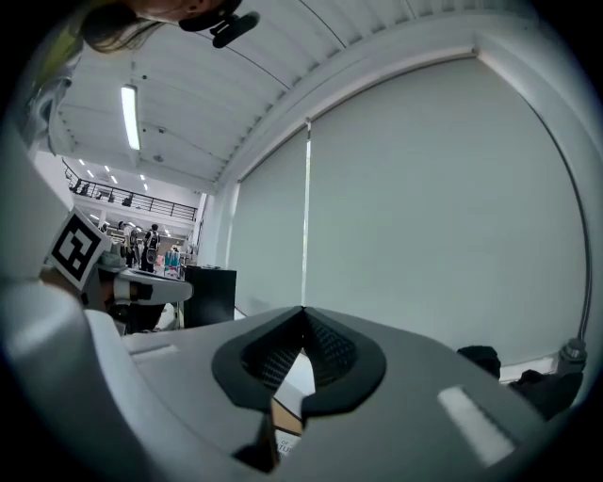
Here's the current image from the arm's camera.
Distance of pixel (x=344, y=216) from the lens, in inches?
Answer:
About 33.2 in from the camera.
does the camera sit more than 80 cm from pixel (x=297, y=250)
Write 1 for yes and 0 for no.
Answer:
1
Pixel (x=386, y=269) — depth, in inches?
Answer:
Maybe 24.7 in.
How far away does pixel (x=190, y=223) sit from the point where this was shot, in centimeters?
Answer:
Roughly 533.5 cm.
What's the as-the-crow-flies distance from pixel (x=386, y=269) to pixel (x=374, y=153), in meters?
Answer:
Somewhere around 0.684 m.
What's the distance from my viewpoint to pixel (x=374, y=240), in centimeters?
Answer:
69.5 cm, roughly.
